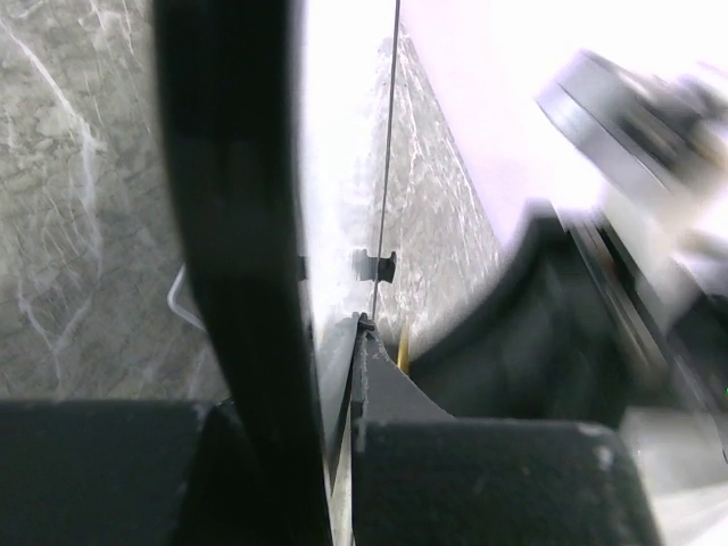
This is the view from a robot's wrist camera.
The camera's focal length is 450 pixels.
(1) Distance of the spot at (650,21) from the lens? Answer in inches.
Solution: 25.2 inches
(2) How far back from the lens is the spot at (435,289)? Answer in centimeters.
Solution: 54.6 centimeters
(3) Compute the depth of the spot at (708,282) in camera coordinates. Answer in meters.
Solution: 0.158 meters
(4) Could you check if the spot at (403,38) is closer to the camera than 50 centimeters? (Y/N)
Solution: N
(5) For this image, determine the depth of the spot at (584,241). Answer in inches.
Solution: 6.3 inches
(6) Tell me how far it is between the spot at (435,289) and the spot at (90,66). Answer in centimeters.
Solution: 40.7 centimeters
